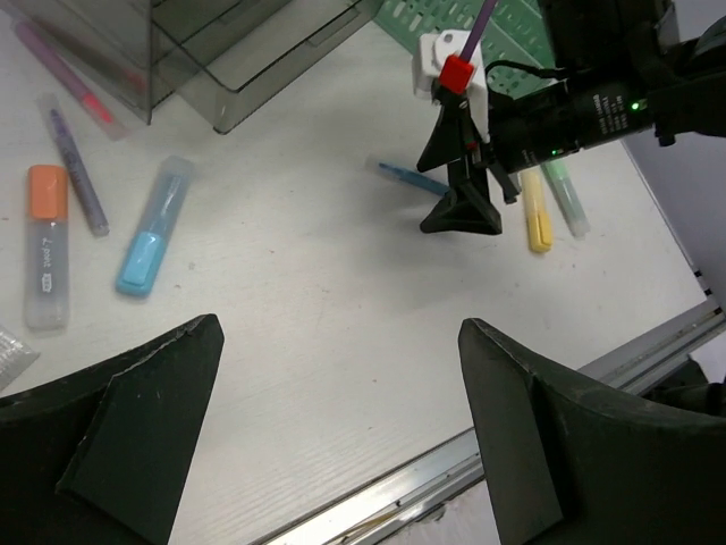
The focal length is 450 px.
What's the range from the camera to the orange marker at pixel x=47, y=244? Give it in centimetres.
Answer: 30.1 centimetres
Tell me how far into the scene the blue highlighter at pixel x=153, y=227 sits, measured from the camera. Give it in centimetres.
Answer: 33.2 centimetres
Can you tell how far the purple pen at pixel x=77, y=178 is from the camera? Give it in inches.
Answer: 12.9 inches
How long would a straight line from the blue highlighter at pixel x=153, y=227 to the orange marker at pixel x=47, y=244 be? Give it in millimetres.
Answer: 69 millimetres
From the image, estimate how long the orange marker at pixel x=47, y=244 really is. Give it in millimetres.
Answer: 117 millimetres
